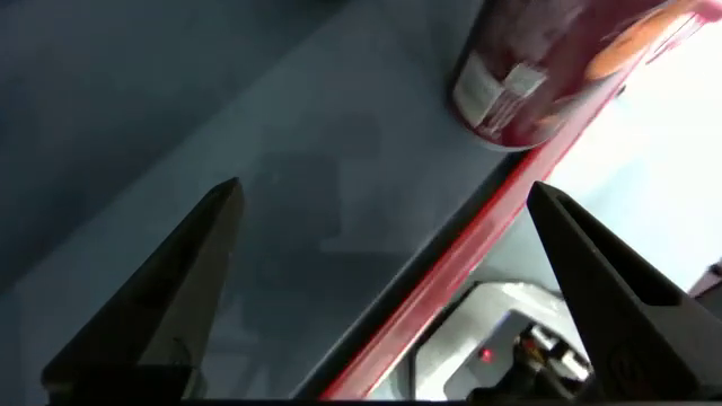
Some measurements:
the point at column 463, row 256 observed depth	195 millimeters
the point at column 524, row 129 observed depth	187 millimeters
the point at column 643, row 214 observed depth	1137 millimeters
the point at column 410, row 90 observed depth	215 millimeters
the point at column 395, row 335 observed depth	183 millimeters
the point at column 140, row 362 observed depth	67 millimeters
